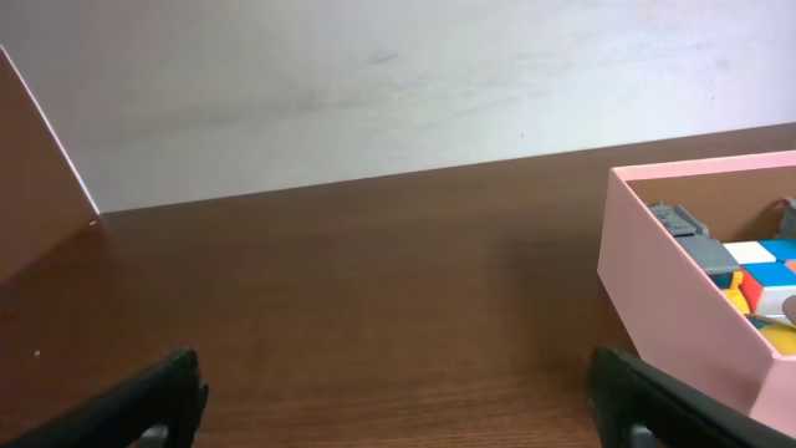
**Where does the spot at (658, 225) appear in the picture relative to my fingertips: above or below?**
In the picture, the spot at (658, 225) is above the fingertips.

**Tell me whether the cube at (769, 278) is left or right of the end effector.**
The answer is right.

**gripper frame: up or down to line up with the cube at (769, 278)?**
You'd move down.

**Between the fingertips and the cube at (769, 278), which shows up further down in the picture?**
The fingertips are further down in the picture.

